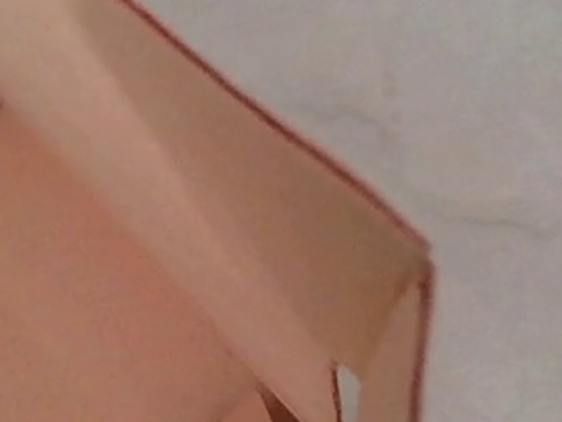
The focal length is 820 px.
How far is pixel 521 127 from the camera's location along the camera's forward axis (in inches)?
10.04

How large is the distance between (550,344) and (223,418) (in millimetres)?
98

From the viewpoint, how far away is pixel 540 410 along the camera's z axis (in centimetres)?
23.2

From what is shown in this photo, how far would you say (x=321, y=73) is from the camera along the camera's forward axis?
265mm

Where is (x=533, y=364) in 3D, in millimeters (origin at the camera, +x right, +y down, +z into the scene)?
(75, 45, 235)

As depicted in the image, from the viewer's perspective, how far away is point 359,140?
25.8 cm

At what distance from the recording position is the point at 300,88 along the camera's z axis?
0.26 metres

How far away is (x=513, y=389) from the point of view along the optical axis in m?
0.23

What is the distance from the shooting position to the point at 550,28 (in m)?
0.26

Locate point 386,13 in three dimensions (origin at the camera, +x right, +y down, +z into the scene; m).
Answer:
(0.035, -0.065, 0.269)

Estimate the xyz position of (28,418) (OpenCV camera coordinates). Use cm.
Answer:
(-7.2, 6.0, 23.7)

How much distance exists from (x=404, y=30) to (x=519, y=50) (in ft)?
0.12

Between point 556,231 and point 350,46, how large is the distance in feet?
0.29

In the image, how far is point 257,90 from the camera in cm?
26.5

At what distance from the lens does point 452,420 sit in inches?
9.17

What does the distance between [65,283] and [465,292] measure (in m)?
0.12
